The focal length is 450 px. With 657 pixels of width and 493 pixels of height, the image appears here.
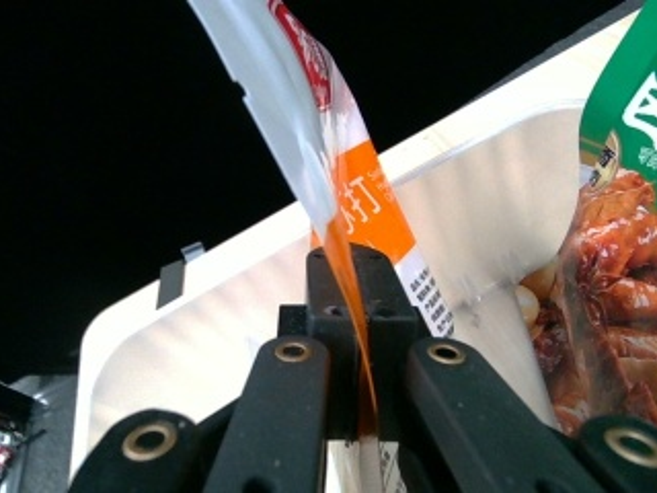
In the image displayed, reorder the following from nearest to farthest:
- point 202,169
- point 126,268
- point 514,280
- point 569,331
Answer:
point 569,331, point 514,280, point 202,169, point 126,268

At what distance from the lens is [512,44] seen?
967 millimetres

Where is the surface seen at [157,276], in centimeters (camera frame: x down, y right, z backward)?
(6.7, -38.7, -98.4)

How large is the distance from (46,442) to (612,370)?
133.6 centimetres

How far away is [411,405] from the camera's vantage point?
0.228 ft

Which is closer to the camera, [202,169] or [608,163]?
[608,163]

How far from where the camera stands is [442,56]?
0.92 metres

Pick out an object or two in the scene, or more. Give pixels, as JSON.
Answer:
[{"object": "pouch", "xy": [348, 196]}]

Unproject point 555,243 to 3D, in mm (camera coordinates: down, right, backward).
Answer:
(-2, 115, -234)

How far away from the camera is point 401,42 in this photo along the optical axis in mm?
871

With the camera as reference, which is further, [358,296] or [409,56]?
[409,56]

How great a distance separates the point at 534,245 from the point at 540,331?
44 mm

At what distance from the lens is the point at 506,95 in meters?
0.33

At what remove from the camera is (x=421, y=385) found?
6.6cm

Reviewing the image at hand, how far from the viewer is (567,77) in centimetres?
32.2

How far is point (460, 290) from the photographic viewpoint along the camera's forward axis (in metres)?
0.24

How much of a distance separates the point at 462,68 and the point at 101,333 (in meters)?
0.89

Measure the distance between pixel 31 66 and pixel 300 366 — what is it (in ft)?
2.57
